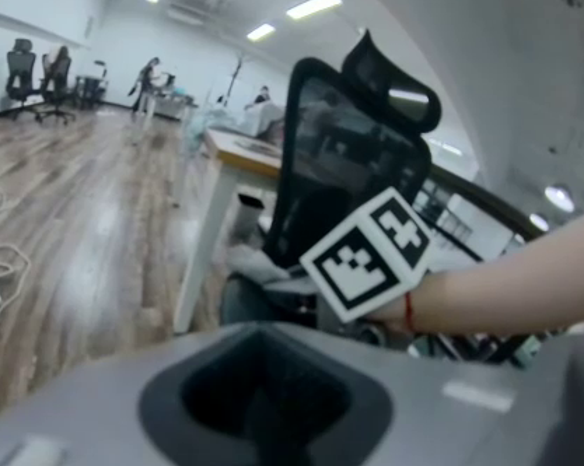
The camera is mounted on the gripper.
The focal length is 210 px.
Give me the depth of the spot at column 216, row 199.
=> Roughly 464 millimetres from the viewpoint.
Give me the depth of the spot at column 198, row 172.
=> Roughly 2288 millimetres from the viewpoint.
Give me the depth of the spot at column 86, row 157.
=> Roughly 1415 millimetres from the viewpoint.
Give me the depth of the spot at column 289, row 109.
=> Roughly 372 millimetres from the viewpoint.
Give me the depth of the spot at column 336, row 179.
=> Roughly 472 millimetres from the viewpoint.
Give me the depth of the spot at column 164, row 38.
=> Roughly 3255 millimetres from the viewpoint.
